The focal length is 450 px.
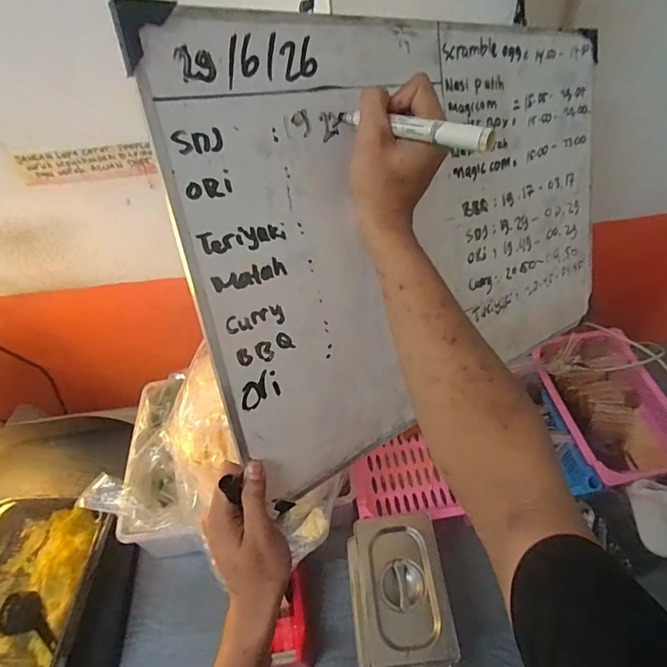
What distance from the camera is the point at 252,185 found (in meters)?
0.337

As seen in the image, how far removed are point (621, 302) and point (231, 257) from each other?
4.227 feet

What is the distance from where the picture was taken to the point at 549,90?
53.3 centimetres

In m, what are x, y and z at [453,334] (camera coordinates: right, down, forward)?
(0.095, 0.000, 0.348)

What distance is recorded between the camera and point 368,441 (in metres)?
0.454

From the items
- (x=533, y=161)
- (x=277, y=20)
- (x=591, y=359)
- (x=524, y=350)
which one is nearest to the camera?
(x=277, y=20)

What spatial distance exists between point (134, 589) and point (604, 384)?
2.860ft

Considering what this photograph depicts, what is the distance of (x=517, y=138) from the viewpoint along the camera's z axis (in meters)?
0.512

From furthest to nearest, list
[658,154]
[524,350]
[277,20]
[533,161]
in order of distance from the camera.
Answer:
[658,154] > [524,350] > [533,161] > [277,20]

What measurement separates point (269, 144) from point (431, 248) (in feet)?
0.697

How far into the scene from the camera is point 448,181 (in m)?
0.463

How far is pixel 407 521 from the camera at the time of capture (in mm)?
646

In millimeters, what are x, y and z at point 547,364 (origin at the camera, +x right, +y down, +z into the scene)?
(415, 60, 855)

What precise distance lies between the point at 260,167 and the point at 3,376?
40.96 inches

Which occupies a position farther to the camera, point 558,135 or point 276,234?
point 558,135

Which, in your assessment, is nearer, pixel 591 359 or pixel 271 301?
pixel 271 301

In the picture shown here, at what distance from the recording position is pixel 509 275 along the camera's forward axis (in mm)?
554

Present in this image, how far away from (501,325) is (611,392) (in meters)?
0.393

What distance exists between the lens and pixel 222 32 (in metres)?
0.304

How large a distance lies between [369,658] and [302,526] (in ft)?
0.577

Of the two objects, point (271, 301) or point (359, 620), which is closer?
point (271, 301)

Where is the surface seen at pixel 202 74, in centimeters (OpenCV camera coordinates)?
(-8.8, -17.5, 30.2)

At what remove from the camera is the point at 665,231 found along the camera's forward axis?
1132 millimetres
